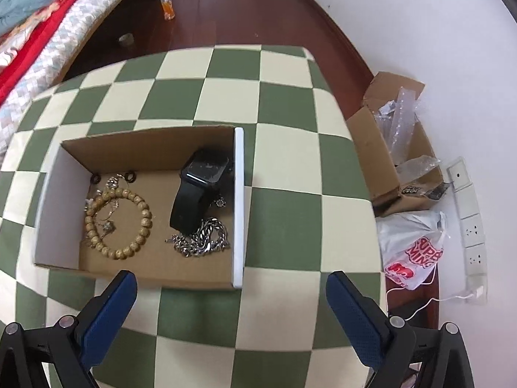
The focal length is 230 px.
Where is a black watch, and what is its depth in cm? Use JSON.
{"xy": [202, 172], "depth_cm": 17.1}
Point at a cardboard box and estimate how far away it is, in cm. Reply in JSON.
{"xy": [157, 153], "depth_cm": 19.9}
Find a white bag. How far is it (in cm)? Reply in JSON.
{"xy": [409, 237], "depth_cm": 47.8}
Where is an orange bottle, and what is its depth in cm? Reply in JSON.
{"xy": [169, 17], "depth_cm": 103.2}
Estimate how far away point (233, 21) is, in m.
1.012
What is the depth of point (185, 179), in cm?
17.1
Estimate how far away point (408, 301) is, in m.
0.555
